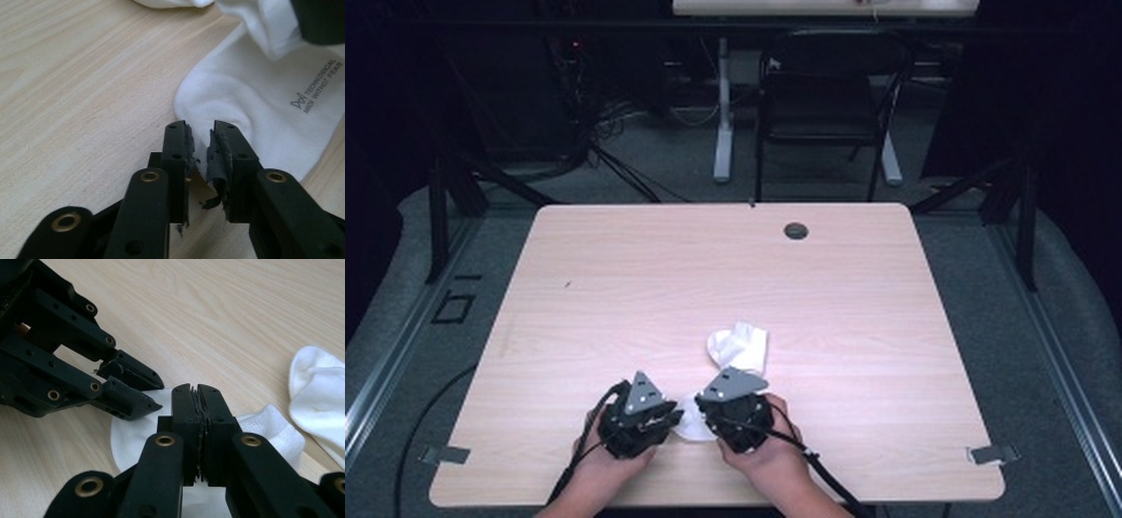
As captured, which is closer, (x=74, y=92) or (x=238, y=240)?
(x=238, y=240)

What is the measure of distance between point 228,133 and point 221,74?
4.2 centimetres

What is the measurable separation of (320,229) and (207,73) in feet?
0.287

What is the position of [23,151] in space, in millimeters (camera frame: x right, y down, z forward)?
(-74, 11, 118)

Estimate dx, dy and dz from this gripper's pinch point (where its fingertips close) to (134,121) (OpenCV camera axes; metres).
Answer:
(-0.034, -0.011, 0.013)

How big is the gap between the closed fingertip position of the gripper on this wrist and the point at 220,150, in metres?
0.026

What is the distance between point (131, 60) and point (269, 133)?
0.303ft

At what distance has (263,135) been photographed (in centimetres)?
10.3

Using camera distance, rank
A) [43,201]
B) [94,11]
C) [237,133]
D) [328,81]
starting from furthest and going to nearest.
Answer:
[94,11], [328,81], [43,201], [237,133]

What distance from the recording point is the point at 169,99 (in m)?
0.130

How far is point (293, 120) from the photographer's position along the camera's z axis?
0.109 m

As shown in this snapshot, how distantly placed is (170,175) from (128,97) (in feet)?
0.237

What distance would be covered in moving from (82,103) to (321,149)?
0.128m

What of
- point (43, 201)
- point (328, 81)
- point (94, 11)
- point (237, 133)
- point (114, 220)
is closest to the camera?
point (114, 220)

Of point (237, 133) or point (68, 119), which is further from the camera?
point (68, 119)

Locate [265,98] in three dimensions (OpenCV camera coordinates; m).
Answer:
(0.046, -0.015, 0.113)

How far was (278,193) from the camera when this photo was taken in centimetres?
5.9

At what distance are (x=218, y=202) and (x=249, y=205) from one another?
0.092 ft

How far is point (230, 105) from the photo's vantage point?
4.23 inches

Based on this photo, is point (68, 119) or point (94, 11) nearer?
point (68, 119)

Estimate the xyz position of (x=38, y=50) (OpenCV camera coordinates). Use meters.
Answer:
(-0.085, -0.050, 0.150)

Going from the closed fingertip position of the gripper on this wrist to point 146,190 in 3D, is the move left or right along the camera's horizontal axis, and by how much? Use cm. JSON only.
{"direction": "left", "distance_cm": 2.1}

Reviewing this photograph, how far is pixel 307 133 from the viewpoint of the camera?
11.2 cm

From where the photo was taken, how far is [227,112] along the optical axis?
0.105 meters

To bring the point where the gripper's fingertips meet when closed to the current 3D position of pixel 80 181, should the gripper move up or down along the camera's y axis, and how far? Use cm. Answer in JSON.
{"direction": "down", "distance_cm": 1.8}

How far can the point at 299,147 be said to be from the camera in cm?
10.2

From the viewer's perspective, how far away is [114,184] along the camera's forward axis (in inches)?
4.30
